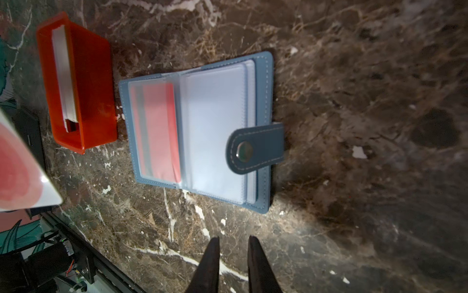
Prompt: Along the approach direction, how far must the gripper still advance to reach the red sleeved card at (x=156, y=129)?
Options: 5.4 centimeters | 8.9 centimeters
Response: 8.9 centimeters

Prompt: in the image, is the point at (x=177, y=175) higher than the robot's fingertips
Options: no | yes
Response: yes

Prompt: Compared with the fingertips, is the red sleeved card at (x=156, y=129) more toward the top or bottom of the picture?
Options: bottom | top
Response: top

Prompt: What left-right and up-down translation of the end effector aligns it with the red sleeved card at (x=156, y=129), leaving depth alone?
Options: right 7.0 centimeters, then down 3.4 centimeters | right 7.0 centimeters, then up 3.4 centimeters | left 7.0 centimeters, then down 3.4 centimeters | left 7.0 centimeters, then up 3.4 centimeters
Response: left 7.0 centimeters, then up 3.4 centimeters

